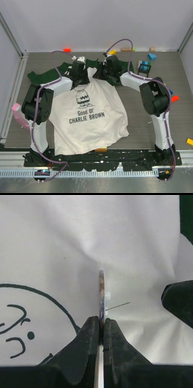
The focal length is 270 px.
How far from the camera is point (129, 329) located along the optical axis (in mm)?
197

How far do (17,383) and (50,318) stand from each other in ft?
0.50

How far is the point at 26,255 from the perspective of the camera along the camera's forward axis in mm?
178

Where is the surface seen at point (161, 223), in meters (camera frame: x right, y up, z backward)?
(0.048, 0.050, -0.197)

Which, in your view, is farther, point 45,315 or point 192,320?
point 45,315

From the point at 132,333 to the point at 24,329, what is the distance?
7.7 cm

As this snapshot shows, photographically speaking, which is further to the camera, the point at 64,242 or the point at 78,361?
the point at 64,242

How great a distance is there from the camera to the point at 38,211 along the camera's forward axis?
17.8cm

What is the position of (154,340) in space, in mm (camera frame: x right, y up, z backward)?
(44, -37, -202)

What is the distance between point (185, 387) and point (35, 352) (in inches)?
6.37

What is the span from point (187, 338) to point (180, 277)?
0.05 meters

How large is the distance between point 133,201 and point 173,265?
0.06 meters

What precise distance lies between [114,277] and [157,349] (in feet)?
0.21

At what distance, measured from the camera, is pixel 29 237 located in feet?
0.58

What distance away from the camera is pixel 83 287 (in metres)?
0.19

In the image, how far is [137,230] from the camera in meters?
0.19

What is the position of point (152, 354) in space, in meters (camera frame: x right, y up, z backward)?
(0.043, -0.048, -0.202)

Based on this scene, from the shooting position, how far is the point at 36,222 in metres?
0.18

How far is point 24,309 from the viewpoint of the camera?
17.9 cm

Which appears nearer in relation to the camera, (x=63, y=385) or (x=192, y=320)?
(x=63, y=385)

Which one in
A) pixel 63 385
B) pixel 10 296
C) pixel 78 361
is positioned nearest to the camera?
pixel 63 385

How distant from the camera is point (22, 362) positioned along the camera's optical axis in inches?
7.11

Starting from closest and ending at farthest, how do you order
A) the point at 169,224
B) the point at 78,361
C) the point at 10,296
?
the point at 78,361, the point at 10,296, the point at 169,224
